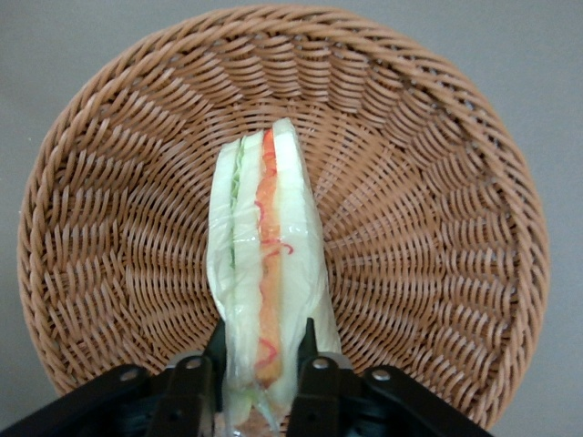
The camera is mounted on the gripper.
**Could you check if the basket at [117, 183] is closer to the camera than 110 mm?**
Nope.

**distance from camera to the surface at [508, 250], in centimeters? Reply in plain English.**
In this image, the depth of the surface at [508, 250] is roughly 18.9 cm.

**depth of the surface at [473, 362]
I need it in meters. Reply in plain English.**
From where the picture was taken, the surface at [473, 362] is about 0.205 m away.

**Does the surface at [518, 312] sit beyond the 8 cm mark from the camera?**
Yep.

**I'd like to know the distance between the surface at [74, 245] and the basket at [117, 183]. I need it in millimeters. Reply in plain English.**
Going straight from the surface at [74, 245] to the basket at [117, 183] covers 46 mm.

